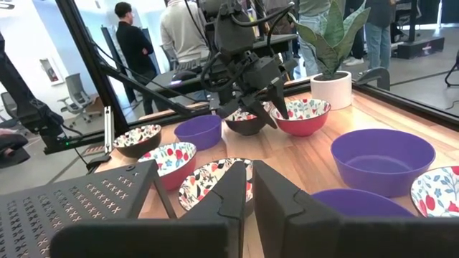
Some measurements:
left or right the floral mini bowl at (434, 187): right
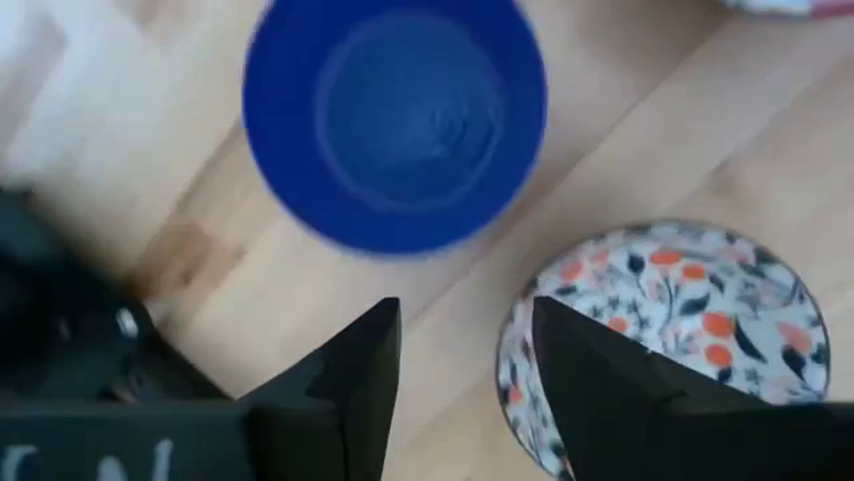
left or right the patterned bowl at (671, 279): right
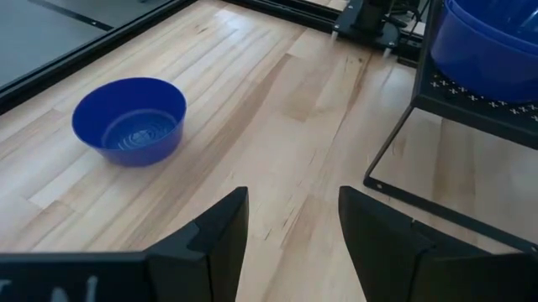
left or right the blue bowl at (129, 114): left
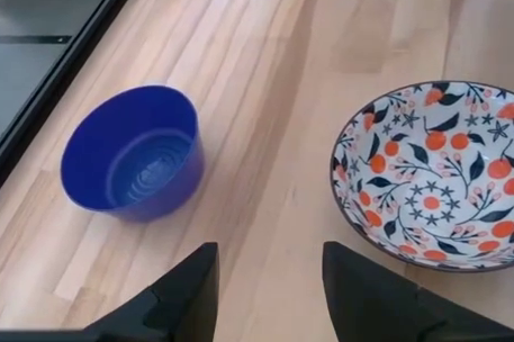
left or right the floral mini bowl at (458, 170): right
